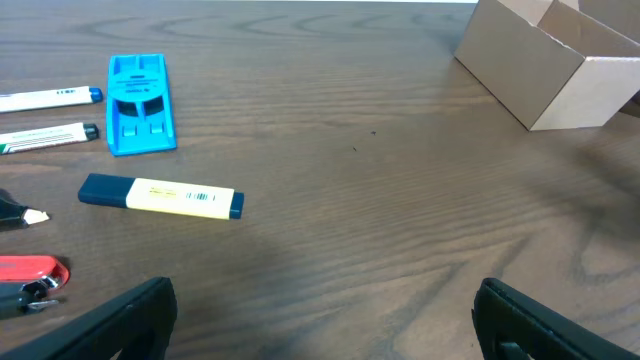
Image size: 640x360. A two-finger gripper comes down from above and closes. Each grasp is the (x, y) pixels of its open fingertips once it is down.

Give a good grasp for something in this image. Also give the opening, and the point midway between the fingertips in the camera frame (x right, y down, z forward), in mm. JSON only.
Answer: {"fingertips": [[100, 107], [182, 101]], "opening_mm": 73, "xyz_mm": [-178, -76, 319]}

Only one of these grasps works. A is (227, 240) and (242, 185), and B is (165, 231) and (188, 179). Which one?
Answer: B

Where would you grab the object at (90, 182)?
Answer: [[158, 238], [186, 173]]

